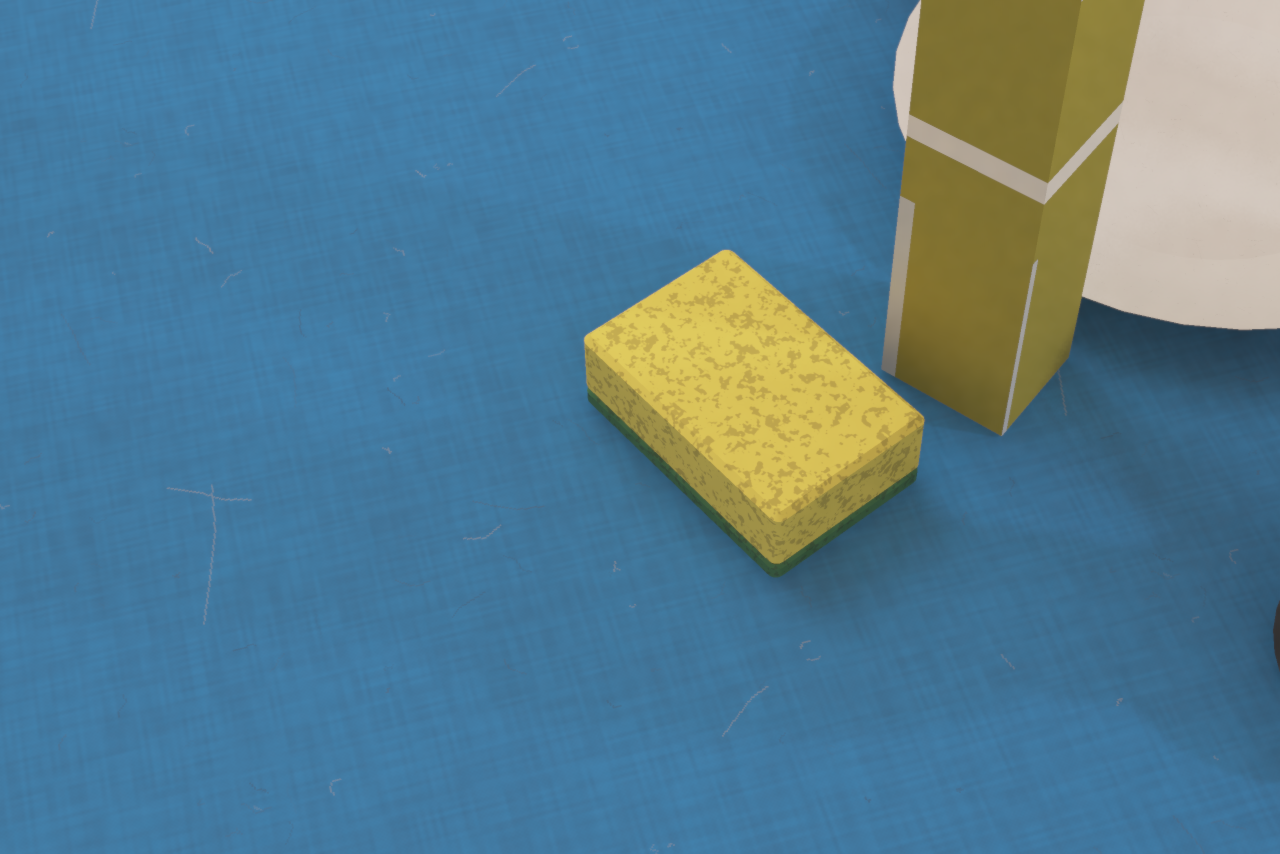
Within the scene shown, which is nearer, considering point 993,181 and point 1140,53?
point 993,181

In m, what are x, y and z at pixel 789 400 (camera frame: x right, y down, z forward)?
(0.043, -0.008, 0.621)

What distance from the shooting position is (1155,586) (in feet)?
2.019

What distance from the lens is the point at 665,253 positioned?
698 millimetres

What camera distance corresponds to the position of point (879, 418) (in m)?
0.616

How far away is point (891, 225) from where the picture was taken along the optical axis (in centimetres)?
70.4

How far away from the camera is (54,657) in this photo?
607 millimetres

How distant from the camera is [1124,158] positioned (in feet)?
2.346

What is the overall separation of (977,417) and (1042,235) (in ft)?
0.274

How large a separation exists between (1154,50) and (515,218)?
23.0 centimetres

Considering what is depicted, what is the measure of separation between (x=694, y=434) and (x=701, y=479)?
1.5 centimetres

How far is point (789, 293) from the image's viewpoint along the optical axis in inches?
27.03

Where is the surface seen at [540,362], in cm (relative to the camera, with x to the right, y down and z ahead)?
(-3.1, -2.0, 67.1)

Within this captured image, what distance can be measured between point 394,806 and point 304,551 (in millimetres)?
89

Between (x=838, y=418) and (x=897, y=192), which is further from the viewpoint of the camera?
(x=897, y=192)

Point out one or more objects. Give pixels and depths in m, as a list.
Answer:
- sponge [753,411]: 0.619 m

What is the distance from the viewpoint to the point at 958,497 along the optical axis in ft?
2.086

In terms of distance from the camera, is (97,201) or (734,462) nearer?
(734,462)
